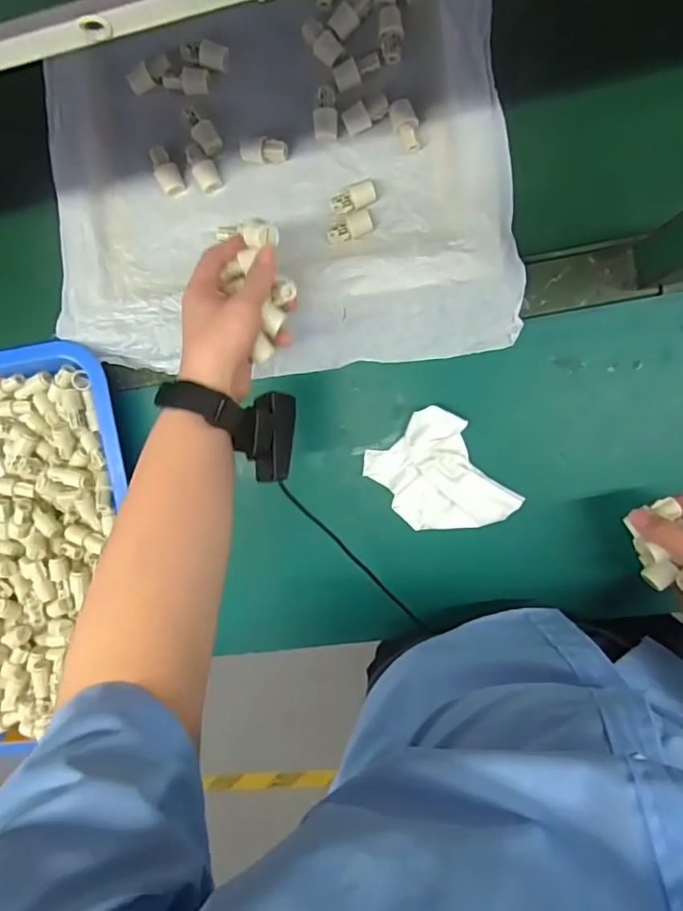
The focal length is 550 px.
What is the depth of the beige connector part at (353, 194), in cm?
52.7
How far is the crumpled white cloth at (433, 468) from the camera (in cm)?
53.9
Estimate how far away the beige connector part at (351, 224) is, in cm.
52.8
